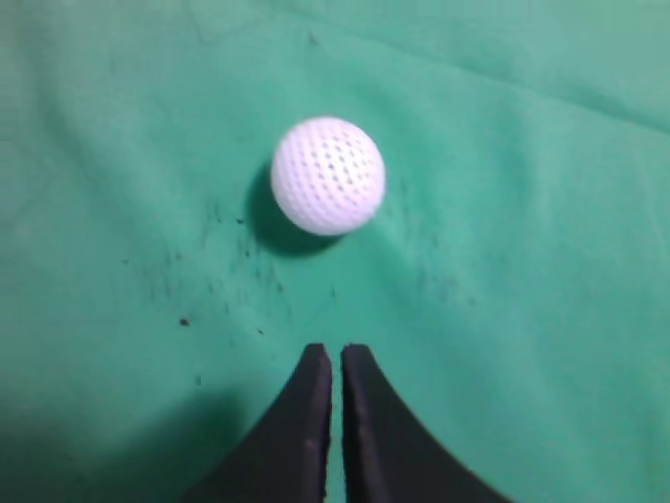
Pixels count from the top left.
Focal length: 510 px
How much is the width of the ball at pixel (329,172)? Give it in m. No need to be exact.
0.04 m.
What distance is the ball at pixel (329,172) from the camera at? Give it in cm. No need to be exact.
18 cm.
